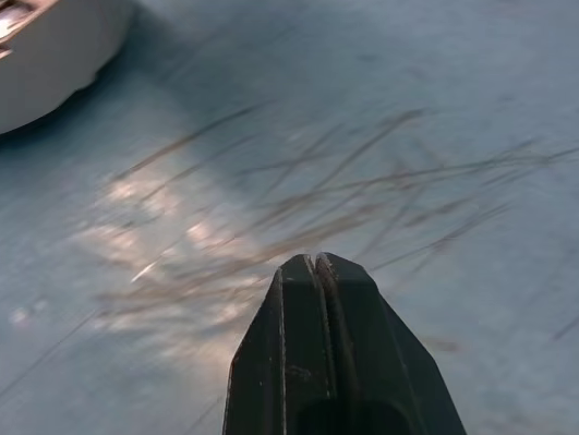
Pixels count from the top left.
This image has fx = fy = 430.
The range from the camera to the spot at pixel (326, 342) is 7 centimeters.
The spot at pixel (118, 104) lies at roughly 15 centimeters from the camera.
In this image, the depth of the spot at pixel (506, 351) is roughly 10 centimeters.
In this image, the depth of the spot at pixel (52, 384) is roughly 10 centimeters.
The spot at pixel (28, 334) sits 11 centimeters from the camera.
The estimated depth of the spot at pixel (540, 347) from the camera is 10 centimeters.
From the viewpoint of this photo, the spot at pixel (208, 41) is 16 centimeters away.
The distance from the spot at pixel (506, 351) to the spot at pixel (326, 342) is 6 centimeters.
